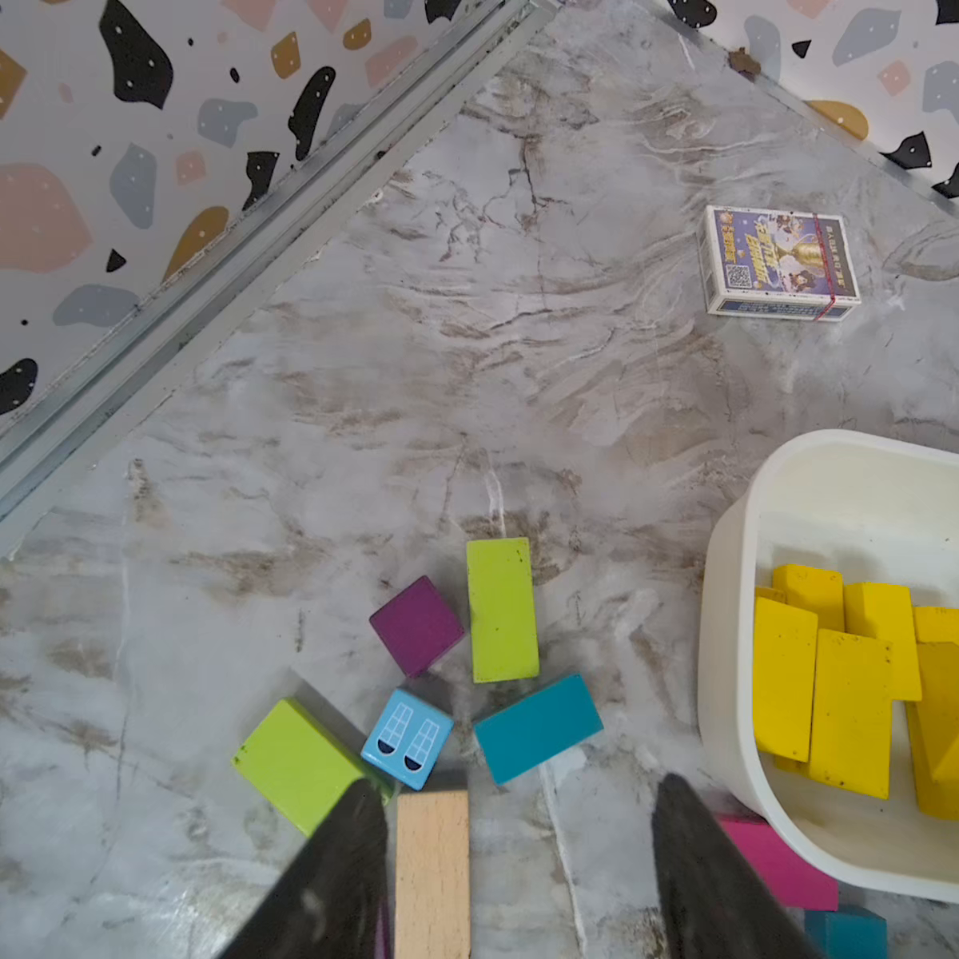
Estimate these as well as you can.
The pink block located at [805, 890]: offset from the fingertips, in the hand frame? Answer: Right 12.0 centimeters, down 15.2 centimeters, forward 7.0 centimeters.
